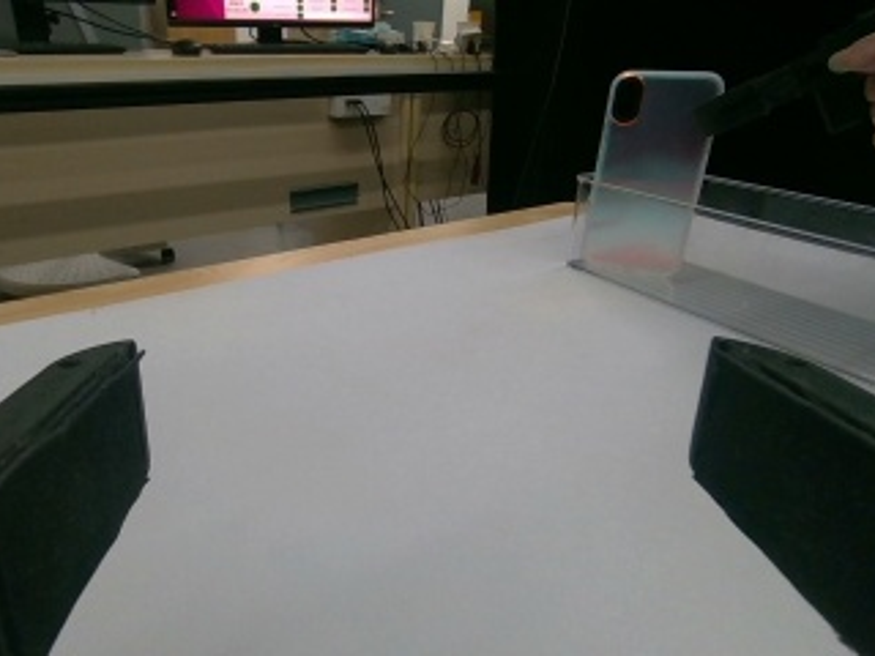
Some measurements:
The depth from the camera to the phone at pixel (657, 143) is 43.0 cm.
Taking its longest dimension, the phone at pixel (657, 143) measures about 14.4 cm.
